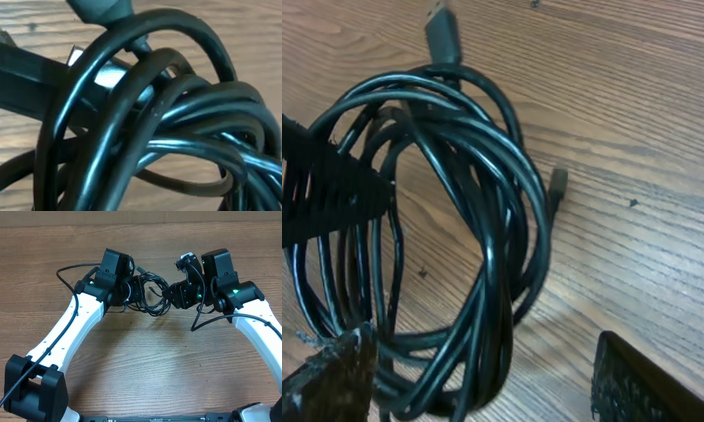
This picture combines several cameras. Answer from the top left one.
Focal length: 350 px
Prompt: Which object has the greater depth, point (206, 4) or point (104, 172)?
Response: Point (206, 4).

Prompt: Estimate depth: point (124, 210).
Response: 31.5 centimetres.

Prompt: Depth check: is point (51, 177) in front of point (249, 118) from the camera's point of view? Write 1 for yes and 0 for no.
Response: 1

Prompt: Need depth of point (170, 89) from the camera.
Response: 8.5 centimetres.

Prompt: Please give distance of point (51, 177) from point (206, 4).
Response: 33.7 centimetres.

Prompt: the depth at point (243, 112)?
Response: 10.4 centimetres.

